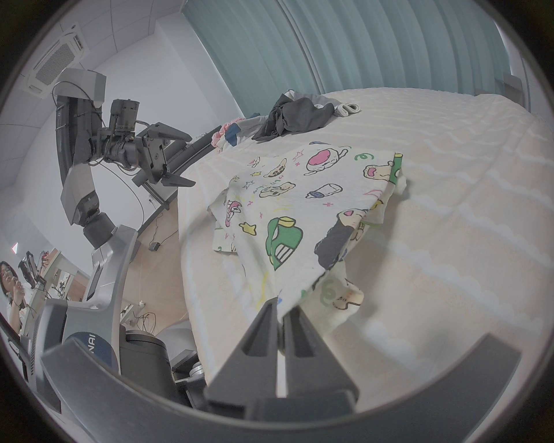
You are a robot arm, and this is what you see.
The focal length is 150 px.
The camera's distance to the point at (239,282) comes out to 17.6 cm.
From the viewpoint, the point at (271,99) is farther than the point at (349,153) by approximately 149.3 cm.
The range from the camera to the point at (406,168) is 17.3 cm.
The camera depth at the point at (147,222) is 214.8 cm.
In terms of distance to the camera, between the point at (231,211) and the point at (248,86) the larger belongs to the point at (248,86).
